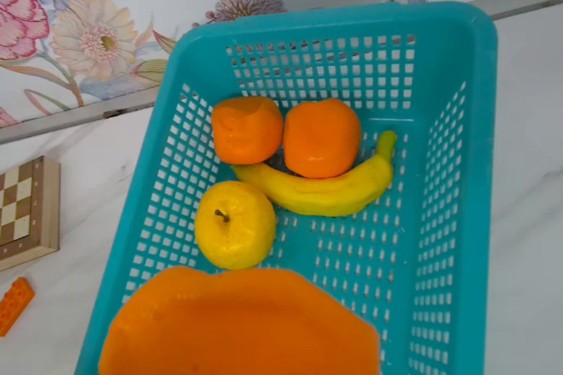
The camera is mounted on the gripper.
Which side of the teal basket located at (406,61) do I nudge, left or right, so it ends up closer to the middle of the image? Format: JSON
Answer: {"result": "right"}
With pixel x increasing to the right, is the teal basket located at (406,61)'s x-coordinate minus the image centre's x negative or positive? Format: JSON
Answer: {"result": "positive"}
